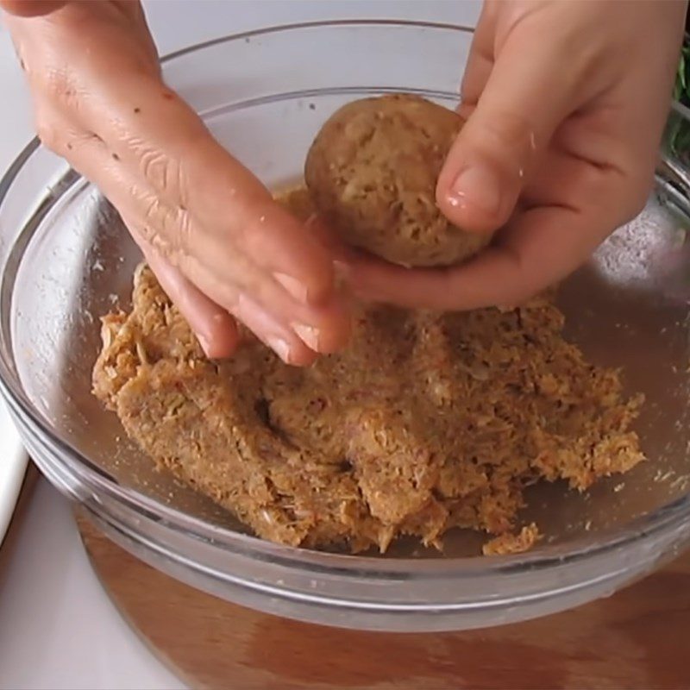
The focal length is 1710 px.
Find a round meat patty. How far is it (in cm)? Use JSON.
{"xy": [389, 180], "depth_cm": 53.6}
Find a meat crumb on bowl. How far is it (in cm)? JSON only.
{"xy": [373, 422], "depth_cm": 58.1}
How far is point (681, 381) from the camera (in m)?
0.649
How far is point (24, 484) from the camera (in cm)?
64.0
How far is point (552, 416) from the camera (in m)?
0.618
